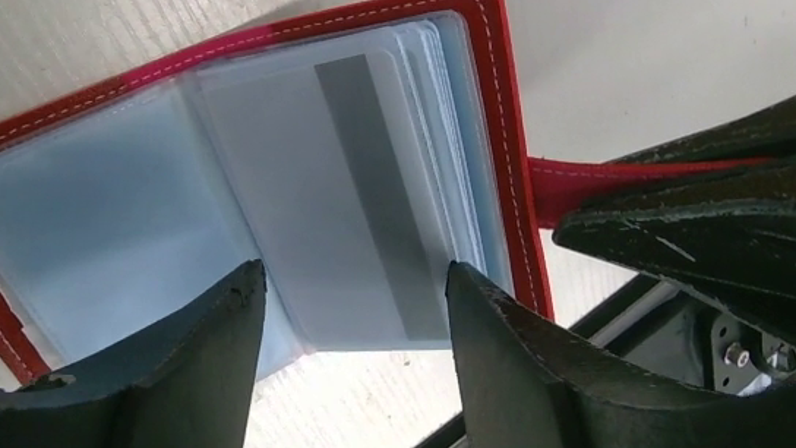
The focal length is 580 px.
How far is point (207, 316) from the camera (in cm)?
10.3
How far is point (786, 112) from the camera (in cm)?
11.2
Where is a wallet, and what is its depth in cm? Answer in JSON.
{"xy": [338, 147], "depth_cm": 14.2}
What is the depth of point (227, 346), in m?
0.111
